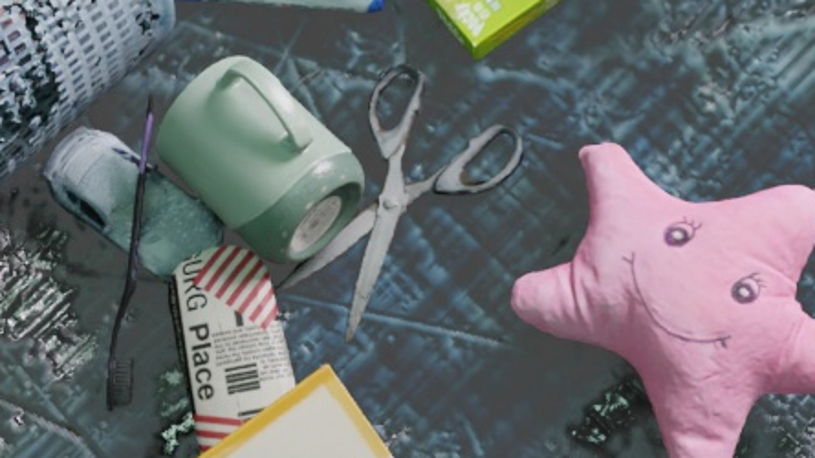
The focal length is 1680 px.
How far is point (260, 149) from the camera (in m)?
0.95
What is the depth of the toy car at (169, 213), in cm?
102.9
